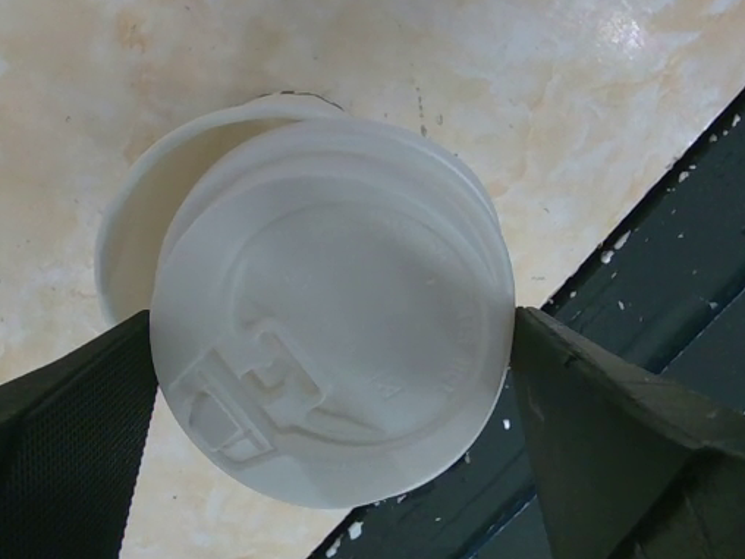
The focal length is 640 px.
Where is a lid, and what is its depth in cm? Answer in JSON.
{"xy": [336, 286], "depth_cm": 12.6}
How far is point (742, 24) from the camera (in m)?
0.250
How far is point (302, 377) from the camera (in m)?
0.132
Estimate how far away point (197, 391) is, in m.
0.135
